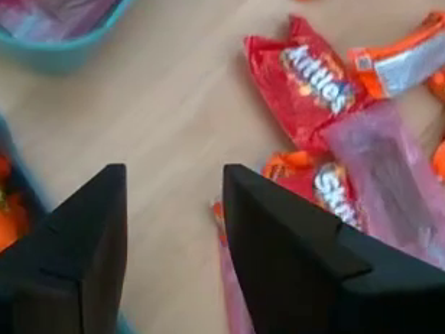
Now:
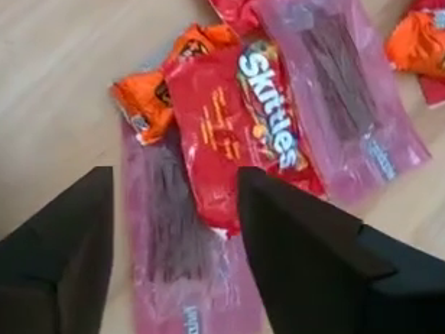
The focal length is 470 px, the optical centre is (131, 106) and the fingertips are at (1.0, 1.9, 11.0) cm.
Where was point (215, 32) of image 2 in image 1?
[294, 158]
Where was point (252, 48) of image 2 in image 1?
[323, 169]
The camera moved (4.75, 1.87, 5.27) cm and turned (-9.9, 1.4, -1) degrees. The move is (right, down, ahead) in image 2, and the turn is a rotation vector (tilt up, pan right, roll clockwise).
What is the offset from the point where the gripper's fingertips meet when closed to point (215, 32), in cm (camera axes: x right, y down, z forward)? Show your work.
Same point in image 1: (294, 158)
Lens distortion: small
With the camera's turn undone = (294, 158) rotated by (9.9, -1.4, 1) degrees = (280, 79)
Parallax in x = 280 − 215 = 65 px
Pixels from centre = 280 − 131 = 149 px
Depth = (focal length × move right − pixels from centre × move ahead) ÷ parallax = (470 × 4.75 − 149 × 5.27) ÷ 65 = (2232.5 − 785.23) ÷ 65 = 1447.27 ÷ 65 = 22.3 cm
Right of the camera = (x − centre x) × depth ÷ focal length = (215 − 131) × 22.3 ÷ 470 = 4.0 cm
Down from the camera = (y − centre y) × depth ÷ focal length = (32 − 106) × 22.3 ÷ 470 = -3.5 cm
Offset = (right, down, depth) − fingertips = (4.0, -3.5, 22.3) − (1.0, 1.9, 11.0) = (3.0, -5.4, 11.3) cm
If I closed now, would that point be between the fingertips? no
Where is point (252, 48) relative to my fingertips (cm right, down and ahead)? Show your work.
Same point in image 1: (323, 169)
Lens distortion: small
With the camera's turn undone = (323, 169) rotated by (9.9, -1.4, 1) degrees = (308, 90)
Parallax in x = 308 − 252 = 56 px
Pixels from centre = 308 − 131 = 177 px
Depth = (focal length × move right − pixels from centre × move ahead) ÷ parallax = (470 × 4.75 − 177 × 5.27) ÷ 56 = (2232.5 − 932.79) ÷ 56 = 1299.71 ÷ 56 = 23.2 cm
Right of the camera = (x − centre x) × depth ÷ focal length = (252 − 131) × 23.2 ÷ 470 = 6.0 cm
Down from the camera = (y − centre y) × depth ÷ focal length = (48 − 106) × 23.2 ÷ 470 = -2.9 cm
Offset = (right, down, depth) − fingertips = (6.0, -2.9, 23.2) − (1.0, 1.9, 11.0) = (5.0, -4.8, 12.2) cm
If I closed now, would that point be between the fingertips? no
